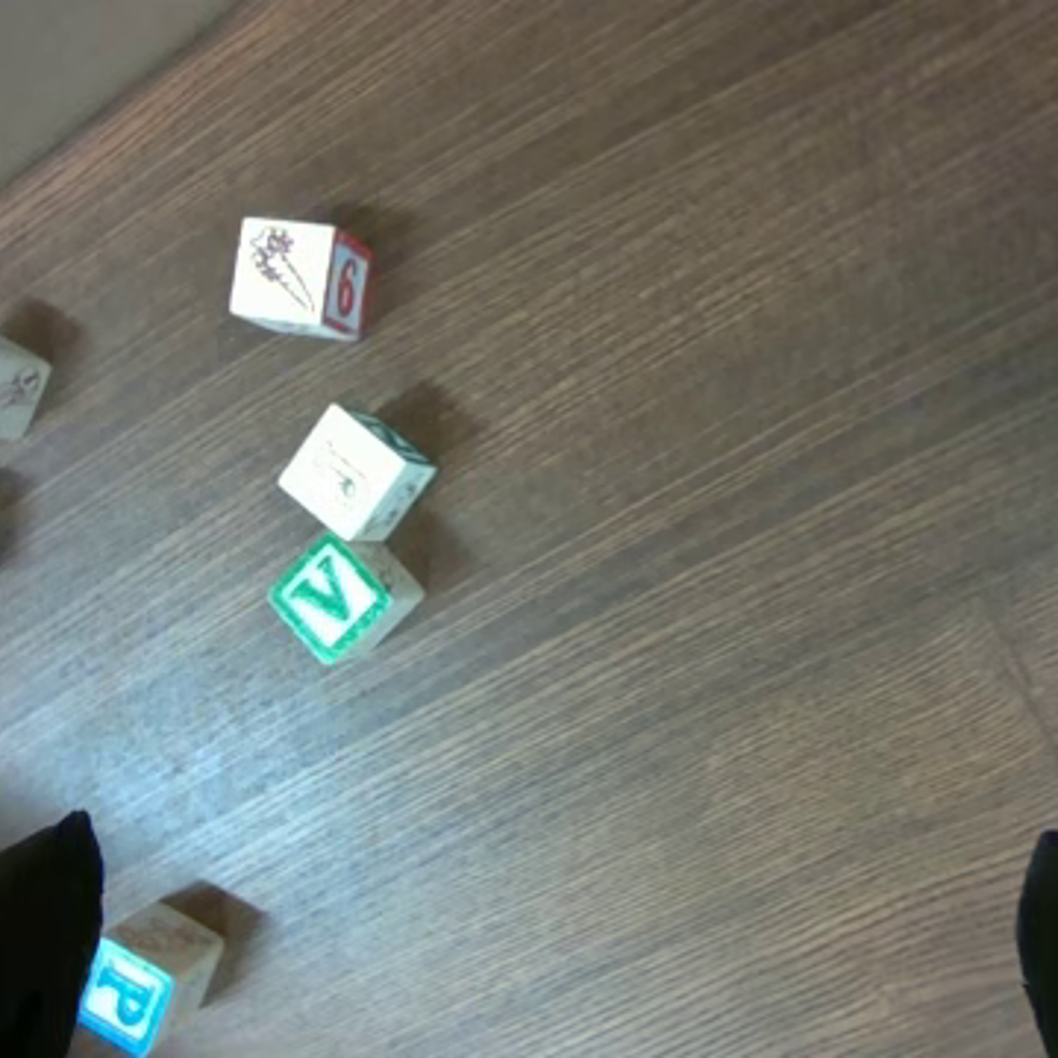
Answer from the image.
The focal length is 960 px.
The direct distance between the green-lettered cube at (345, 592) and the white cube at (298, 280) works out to 4 inches.
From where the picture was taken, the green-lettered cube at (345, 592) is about 11 inches away.
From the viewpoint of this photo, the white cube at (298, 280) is 11 inches away.
